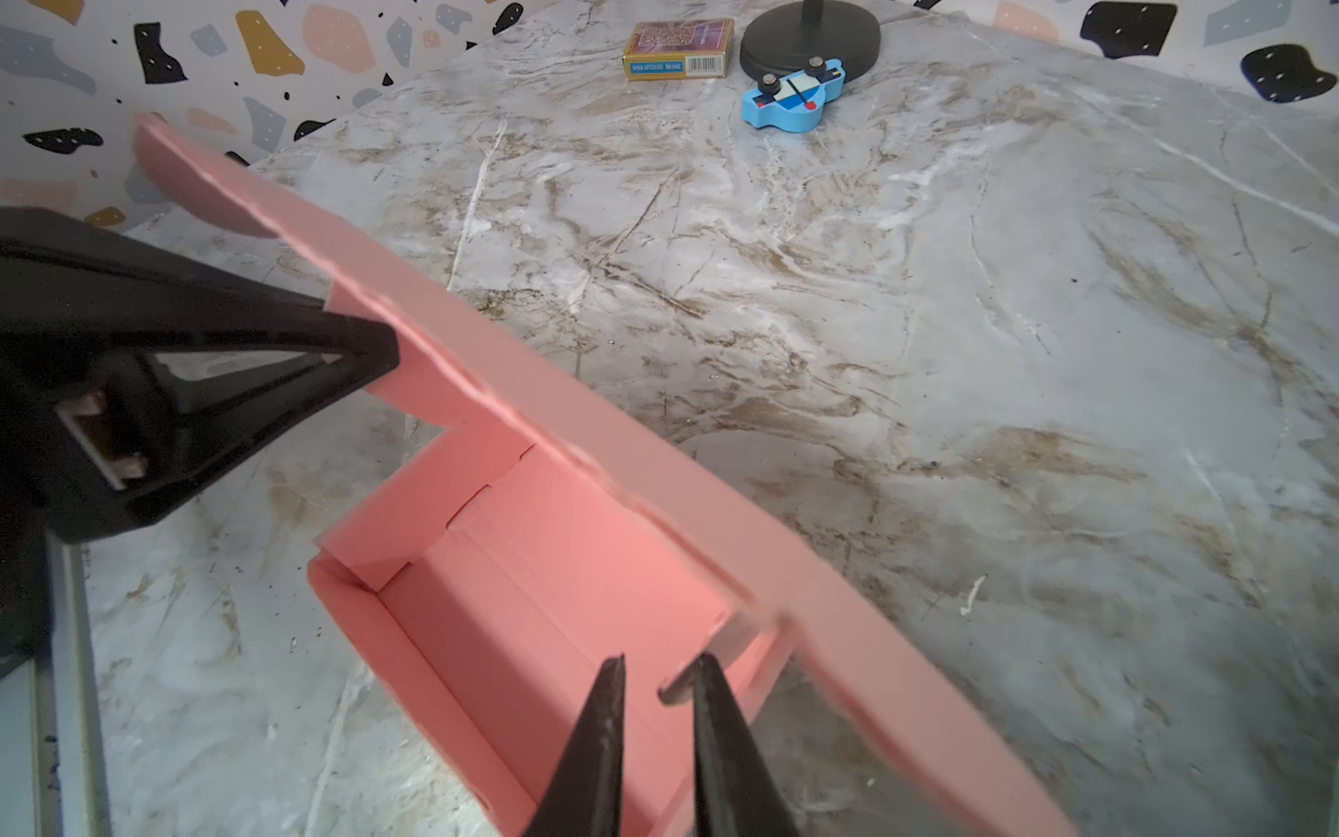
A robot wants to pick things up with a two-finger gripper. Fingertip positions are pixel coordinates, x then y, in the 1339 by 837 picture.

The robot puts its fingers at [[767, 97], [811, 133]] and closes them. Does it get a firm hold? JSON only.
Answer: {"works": true}

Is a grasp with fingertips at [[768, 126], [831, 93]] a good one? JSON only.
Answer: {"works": false, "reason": "too_narrow"}

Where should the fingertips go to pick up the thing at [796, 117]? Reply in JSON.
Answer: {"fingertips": [[727, 118], [840, 111]]}

